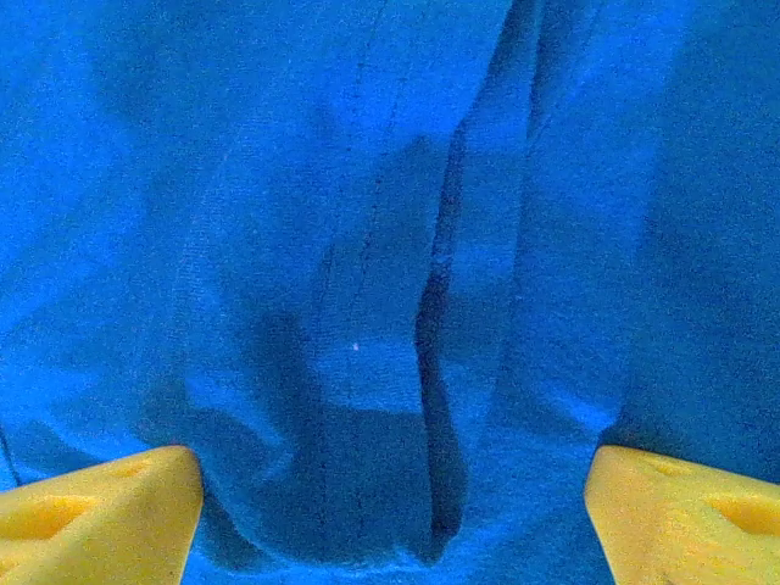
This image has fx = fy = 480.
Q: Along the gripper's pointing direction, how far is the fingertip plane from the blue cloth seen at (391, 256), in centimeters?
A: Along the gripper's pointing direction, the blue cloth seen at (391, 256) lies ahead of the fingertips by 0.8 centimeters.
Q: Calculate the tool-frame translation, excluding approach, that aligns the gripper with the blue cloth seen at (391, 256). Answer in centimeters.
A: To line the gripper up with the blue cloth seen at (391, 256) in its own frame, it should move 0.1 centimeters left and 4.1 centimeters up.
